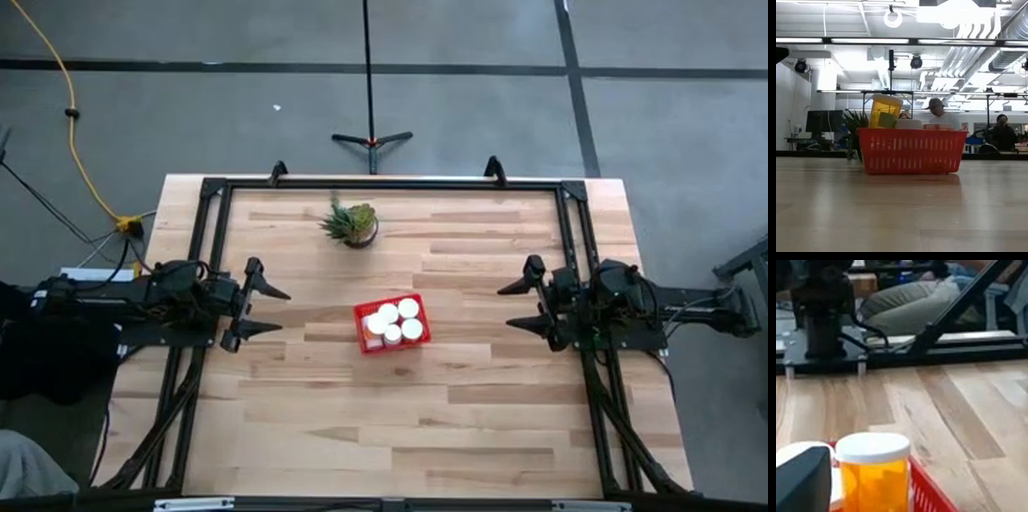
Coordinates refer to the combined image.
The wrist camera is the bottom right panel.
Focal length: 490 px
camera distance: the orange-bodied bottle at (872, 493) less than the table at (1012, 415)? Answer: Yes.
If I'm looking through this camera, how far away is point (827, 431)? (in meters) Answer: 0.56 m.
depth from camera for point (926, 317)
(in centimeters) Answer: Close to 220 cm.
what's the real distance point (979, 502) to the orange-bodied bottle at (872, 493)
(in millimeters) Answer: Roughly 164 mm in a straight line.
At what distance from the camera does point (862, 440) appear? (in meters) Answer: It's 0.30 m away.
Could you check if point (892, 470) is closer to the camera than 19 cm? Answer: No.
